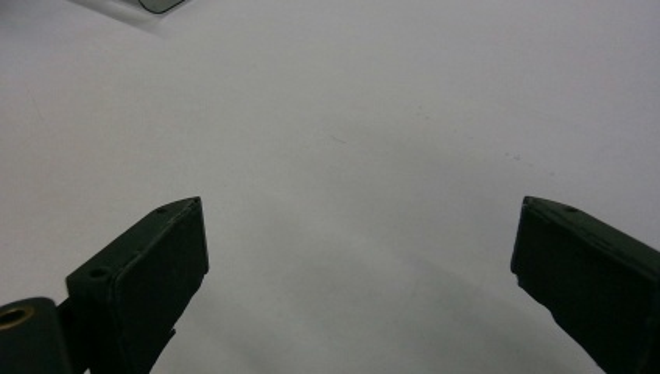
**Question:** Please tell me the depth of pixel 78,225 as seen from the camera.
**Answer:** The camera is 14.1 centimetres from pixel 78,225.

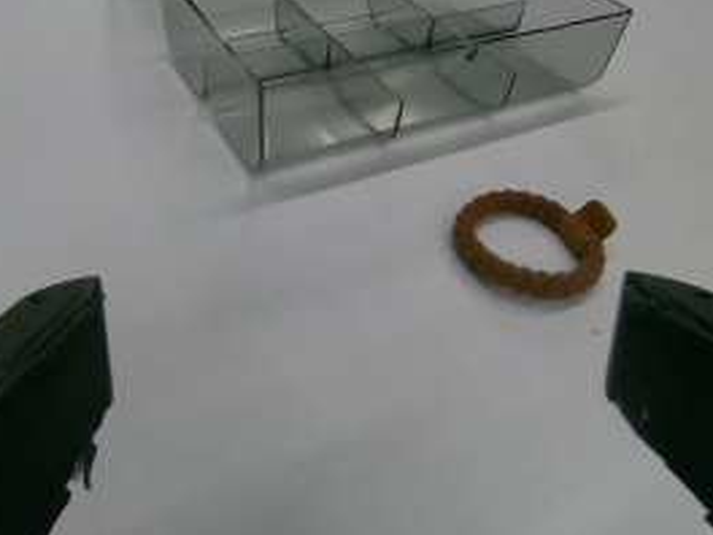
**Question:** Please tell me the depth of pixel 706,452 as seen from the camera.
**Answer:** The camera is 8.1 centimetres from pixel 706,452.

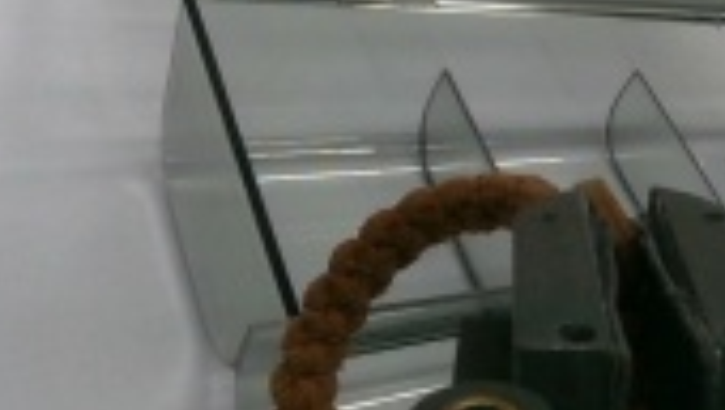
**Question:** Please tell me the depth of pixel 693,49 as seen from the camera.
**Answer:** The camera is 24.1 centimetres from pixel 693,49.

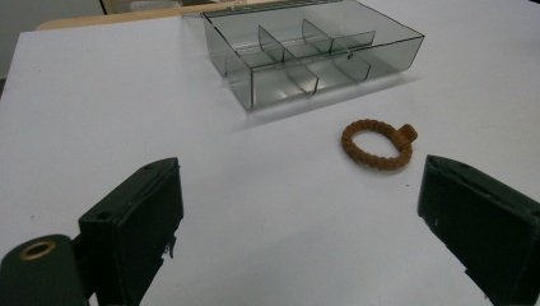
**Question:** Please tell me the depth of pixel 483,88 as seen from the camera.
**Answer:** The camera is 28.7 centimetres from pixel 483,88.

